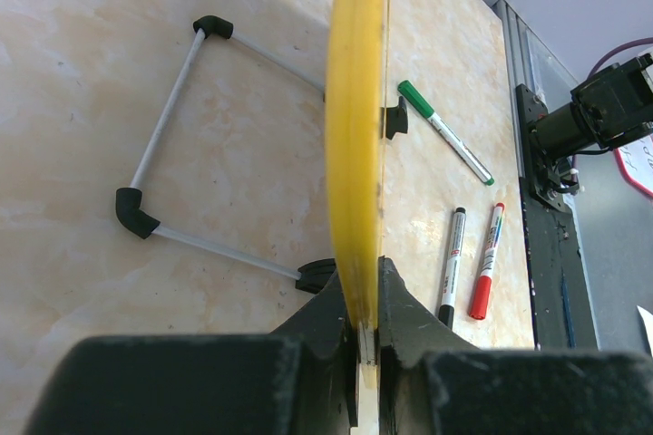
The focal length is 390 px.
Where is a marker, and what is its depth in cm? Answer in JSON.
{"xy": [406, 90], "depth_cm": 36.9}
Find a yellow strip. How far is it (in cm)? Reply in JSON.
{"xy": [353, 74], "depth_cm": 6.3}
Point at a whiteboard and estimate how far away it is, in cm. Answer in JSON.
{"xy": [638, 160], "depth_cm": 78.2}
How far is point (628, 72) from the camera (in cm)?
41.7
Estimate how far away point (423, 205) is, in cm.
33.6
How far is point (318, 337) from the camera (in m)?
0.079
